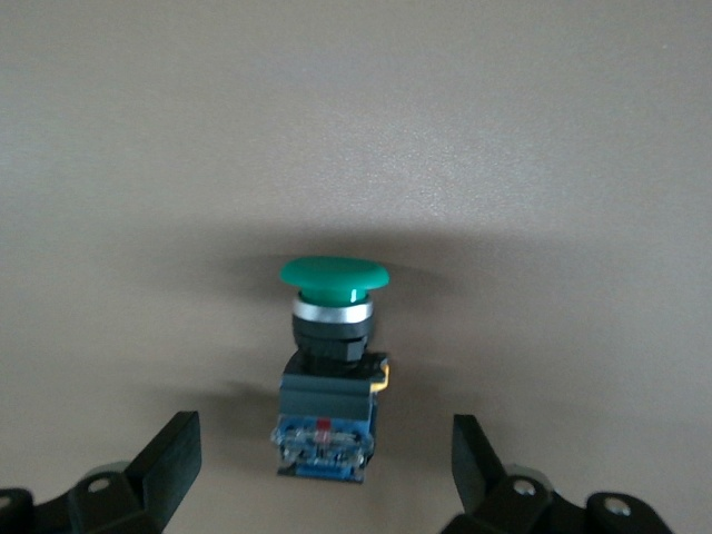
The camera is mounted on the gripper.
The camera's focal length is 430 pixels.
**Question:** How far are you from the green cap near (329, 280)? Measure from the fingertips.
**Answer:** ~5.8 cm

